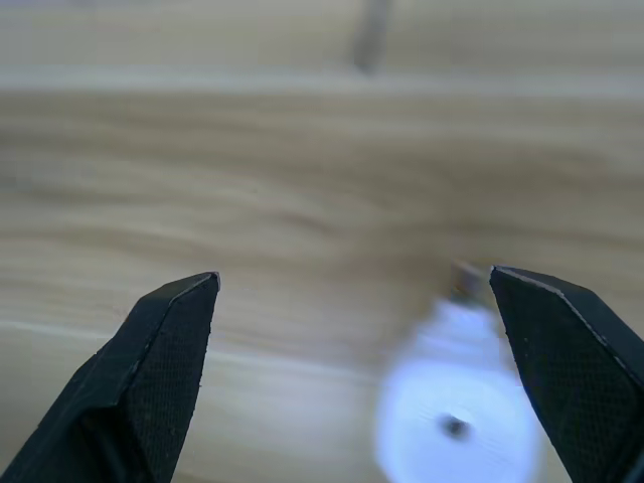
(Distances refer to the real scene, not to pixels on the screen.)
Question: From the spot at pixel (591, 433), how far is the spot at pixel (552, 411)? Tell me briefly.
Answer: 0.4 in or so.

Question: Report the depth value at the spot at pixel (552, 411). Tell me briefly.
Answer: Roughly 3.0 in from the viewpoint.

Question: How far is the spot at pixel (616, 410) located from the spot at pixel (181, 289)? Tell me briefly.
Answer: I get 3.2 in.

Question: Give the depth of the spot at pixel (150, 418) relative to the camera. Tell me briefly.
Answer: Depth: 2.5 in.

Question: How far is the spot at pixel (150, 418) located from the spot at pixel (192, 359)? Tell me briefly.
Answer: Close to 0.8 in.

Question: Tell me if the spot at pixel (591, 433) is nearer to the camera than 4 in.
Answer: Yes

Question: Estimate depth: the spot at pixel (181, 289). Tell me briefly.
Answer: Close to 3.3 in.

